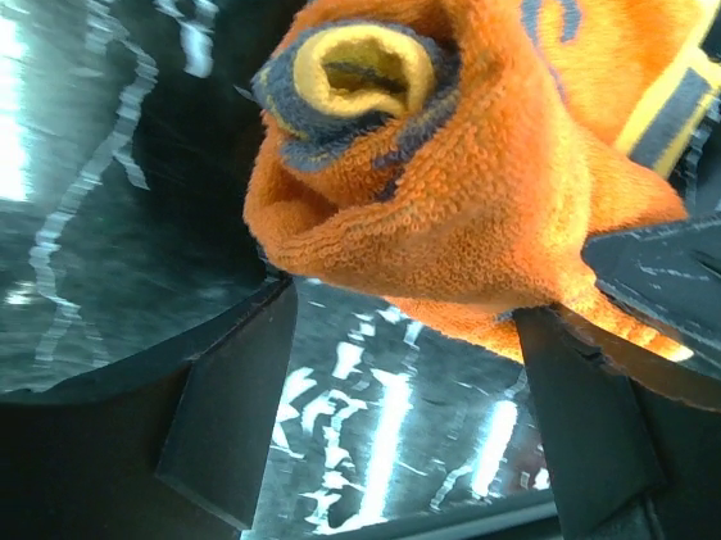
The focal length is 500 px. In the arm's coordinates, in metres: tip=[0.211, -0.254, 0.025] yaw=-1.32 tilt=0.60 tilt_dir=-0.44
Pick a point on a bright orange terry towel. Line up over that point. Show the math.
Bright orange terry towel: at (485, 104)
Spot straight below the gripper: (406, 301)
Error right in the picture ~ -0.001 m
Error up in the picture ~ 0.063 m
Picture right, in the arm's axes = (cos(yaw), sin(yaw)) = (cos(-1.32), sin(-1.32)) = (0.248, -0.969)
Picture up, in the arm's axes = (-sin(yaw), cos(yaw)) = (0.969, 0.248)
Move = error right * picture right + error up * picture up = -0.001 * (0.248, -0.969) + 0.063 * (0.969, 0.248) = (0.061, 0.017) m
Goal = tip + move = (0.211, -0.254) + (0.061, 0.017) = (0.272, -0.237) m
Length of the move = sqrt(0.061**2 + 0.017**2) = 0.063 m
Lined up already (within 0.02 m)? 0.063 >= 0.02, so no
